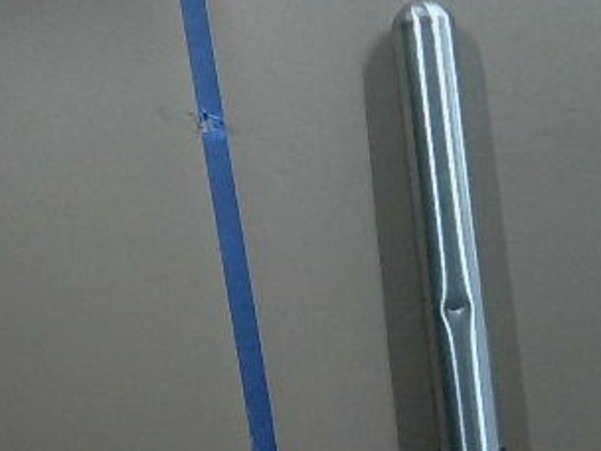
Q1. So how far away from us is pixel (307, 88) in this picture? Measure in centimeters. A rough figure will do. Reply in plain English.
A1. The camera sees pixel (307, 88) at a depth of 37 centimetres.

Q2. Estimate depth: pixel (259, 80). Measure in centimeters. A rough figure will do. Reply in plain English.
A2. From the lens, pixel (259, 80) is about 36 centimetres away.

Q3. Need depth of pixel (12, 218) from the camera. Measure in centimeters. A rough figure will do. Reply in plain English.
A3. The distance from the camera to pixel (12, 218) is 36 centimetres.

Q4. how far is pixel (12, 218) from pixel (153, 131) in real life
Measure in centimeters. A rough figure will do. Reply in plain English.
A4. Measured point to point, pixel (153, 131) and pixel (12, 218) are 7 centimetres apart.

